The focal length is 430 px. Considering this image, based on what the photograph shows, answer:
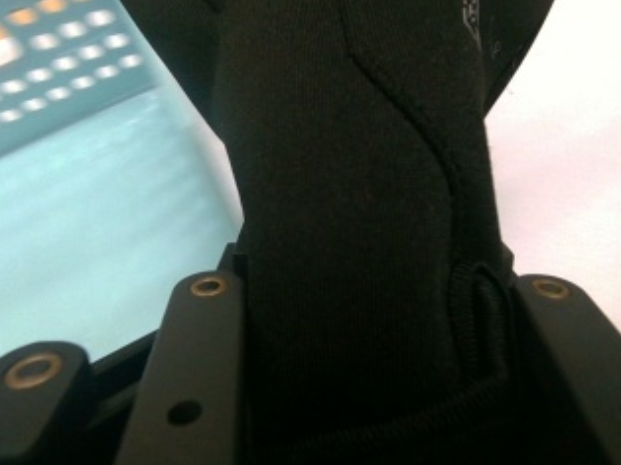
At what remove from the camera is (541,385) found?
0.209ft

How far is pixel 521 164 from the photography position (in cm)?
23.3

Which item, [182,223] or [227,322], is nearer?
[227,322]

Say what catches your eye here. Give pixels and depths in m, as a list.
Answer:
- dark cloth (353, 194): 0.074 m

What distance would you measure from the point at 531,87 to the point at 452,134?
0.698 feet

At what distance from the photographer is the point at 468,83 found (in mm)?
79

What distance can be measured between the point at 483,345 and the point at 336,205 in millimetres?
36

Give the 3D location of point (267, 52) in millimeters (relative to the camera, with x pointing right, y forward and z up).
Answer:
(-8, 82, 35)

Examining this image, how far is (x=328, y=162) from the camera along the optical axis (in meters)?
0.075

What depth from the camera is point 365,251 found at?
0.237ft

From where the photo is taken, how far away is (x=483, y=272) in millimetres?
77

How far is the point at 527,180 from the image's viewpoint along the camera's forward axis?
230mm

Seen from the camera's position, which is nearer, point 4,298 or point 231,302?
point 231,302

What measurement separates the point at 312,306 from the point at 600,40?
0.285 m

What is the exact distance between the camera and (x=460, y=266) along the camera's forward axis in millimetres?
76

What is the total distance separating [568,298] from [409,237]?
3.3 cm

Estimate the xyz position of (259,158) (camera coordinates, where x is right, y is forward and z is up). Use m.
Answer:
(-0.009, 0.078, 0.013)
